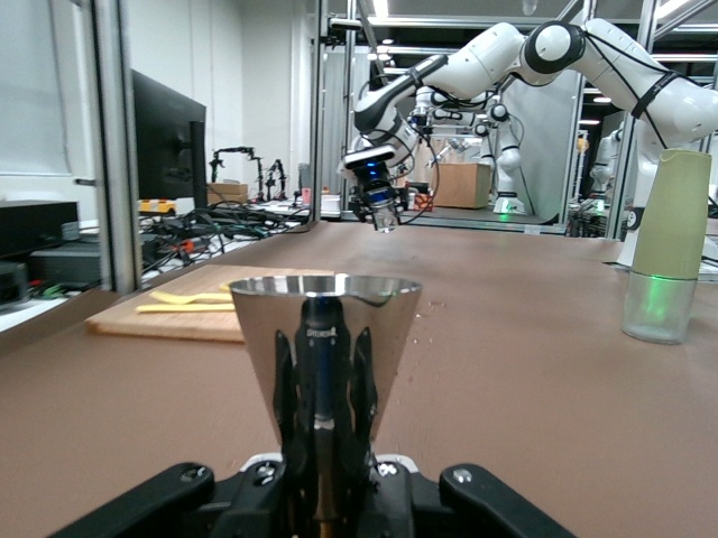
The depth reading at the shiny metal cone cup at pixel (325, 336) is 9.3 centimeters.
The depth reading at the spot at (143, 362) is 41.7 centimeters.
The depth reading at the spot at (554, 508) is 25.3 centimeters.
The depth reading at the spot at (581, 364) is 46.2 centimeters.
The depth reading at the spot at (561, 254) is 122.4 centimeters.
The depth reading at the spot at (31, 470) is 26.4 centimeters.
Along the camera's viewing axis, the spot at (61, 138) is 262.5 centimeters out.
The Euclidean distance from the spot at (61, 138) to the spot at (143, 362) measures 288.9 centimeters.
